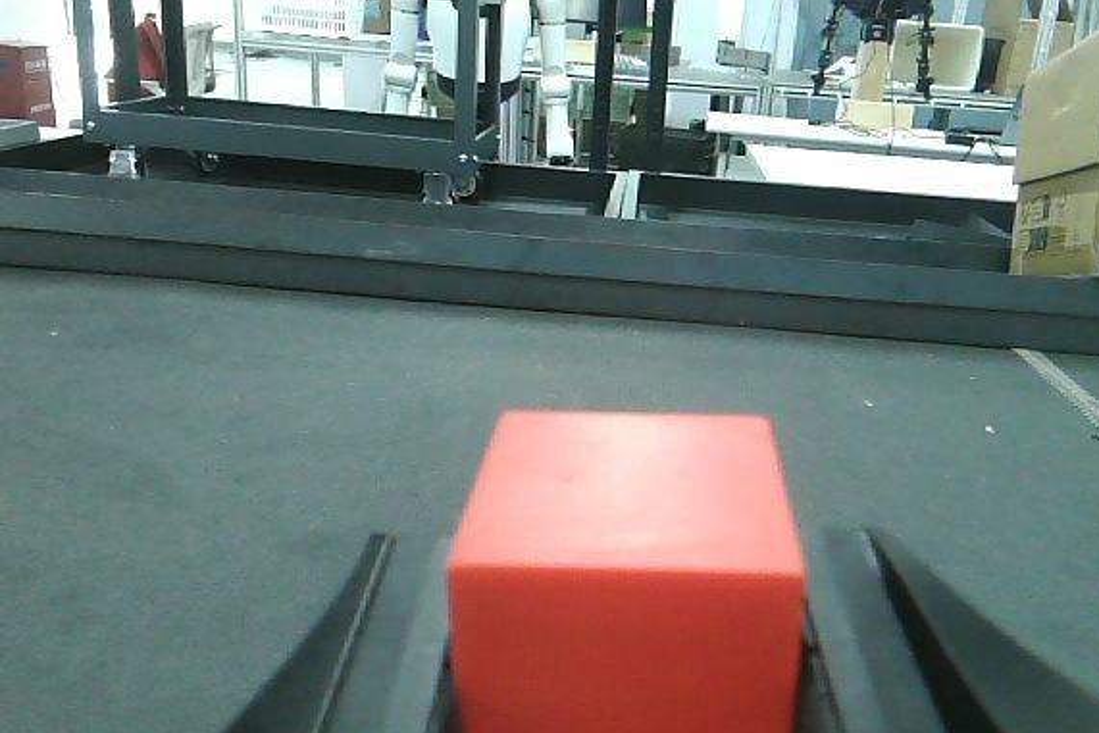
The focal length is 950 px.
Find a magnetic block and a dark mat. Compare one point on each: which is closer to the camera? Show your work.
Magnetic block: pixel (624, 618), depth ≈ 8.6 cm
Dark mat: pixel (231, 404), depth ≈ 72.7 cm
Compare the depths: 8.6 < 72.7
Closer to the camera: magnetic block
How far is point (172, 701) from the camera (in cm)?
43.6
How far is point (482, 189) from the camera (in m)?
1.825
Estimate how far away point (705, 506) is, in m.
0.093
